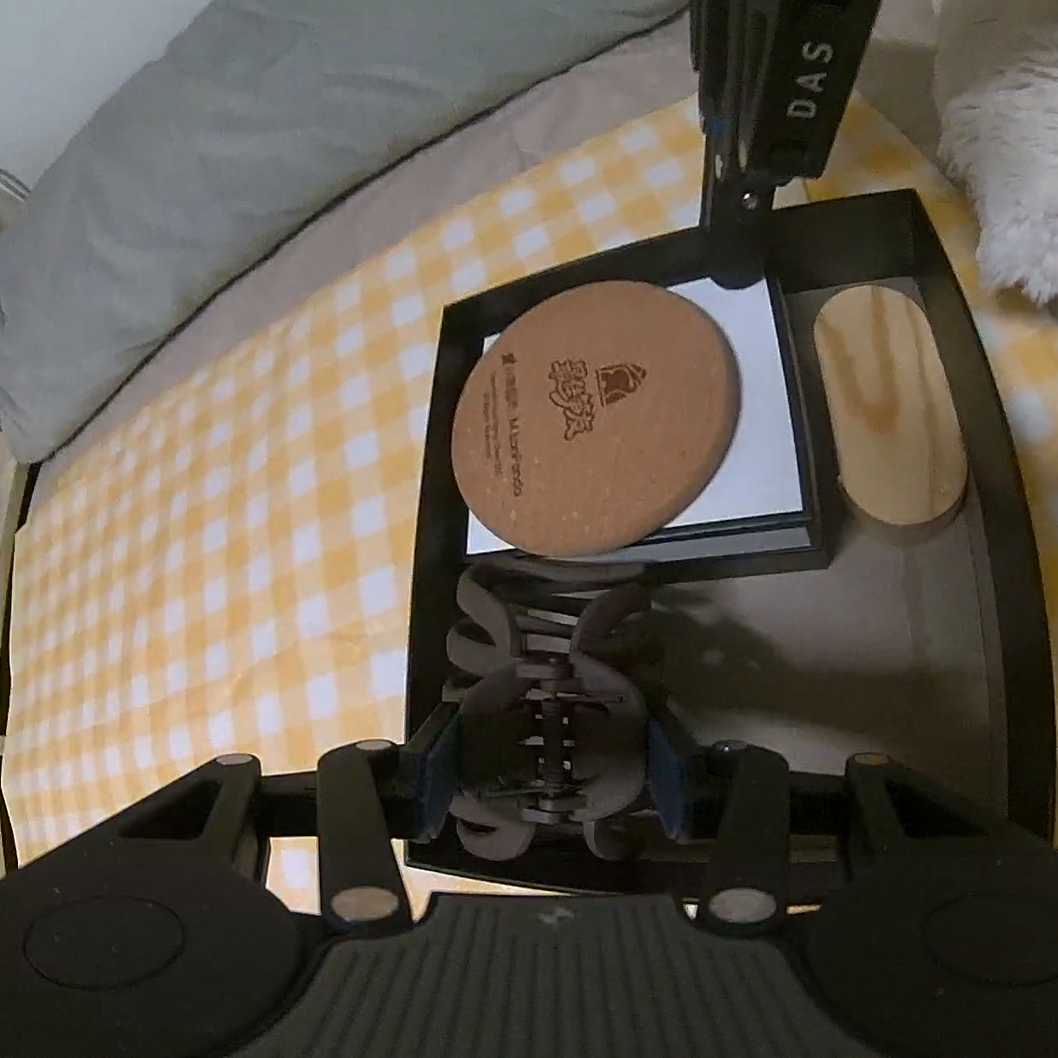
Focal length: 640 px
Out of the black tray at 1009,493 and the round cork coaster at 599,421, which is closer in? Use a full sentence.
Comparing the black tray at 1009,493 with the round cork coaster at 599,421, the nearer to the camera is the black tray.
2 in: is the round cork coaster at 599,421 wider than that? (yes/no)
yes
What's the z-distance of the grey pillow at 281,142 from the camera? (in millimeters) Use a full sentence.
The distance between the lens and the grey pillow at 281,142 is 348 mm.
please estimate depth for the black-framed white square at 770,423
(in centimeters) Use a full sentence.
The z-distance from the camera to the black-framed white square at 770,423 is 17.1 cm.
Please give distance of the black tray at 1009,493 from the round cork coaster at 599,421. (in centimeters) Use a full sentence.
Between the black tray at 1009,493 and the round cork coaster at 599,421, the distance is 12.0 cm.
